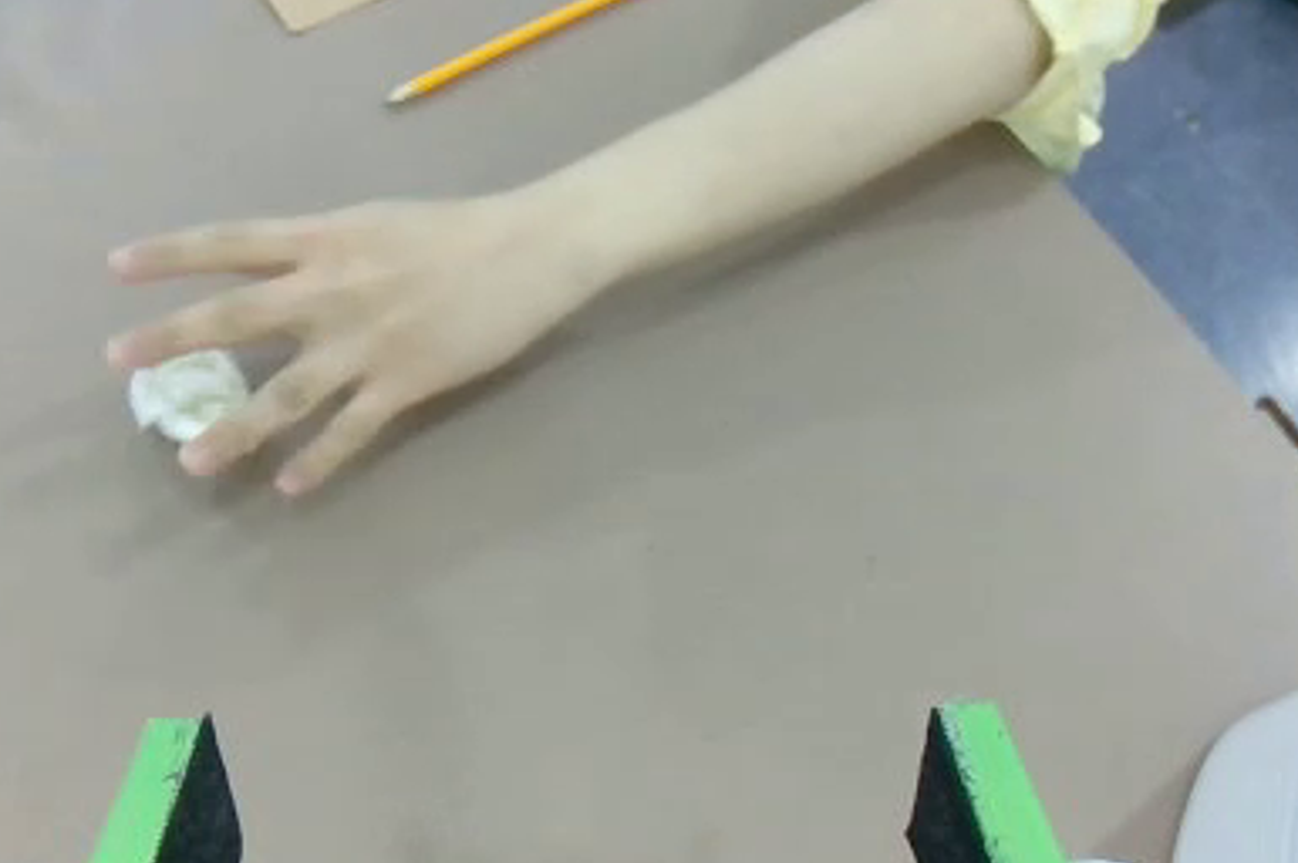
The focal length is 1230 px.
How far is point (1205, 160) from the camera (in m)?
1.765
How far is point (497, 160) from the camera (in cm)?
55.7
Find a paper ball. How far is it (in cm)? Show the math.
Location: (183, 392)
Edge pixels: (131, 416), (248, 381)
Apparent size = √((248 - 131)² + (416 - 381)²) = 122 px
Actual size ≈ 5.0 cm
Distance = focal length × actual size / apparent size = 1230 × 5.0 / 122 = 50.4 cm
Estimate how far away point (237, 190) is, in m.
0.543
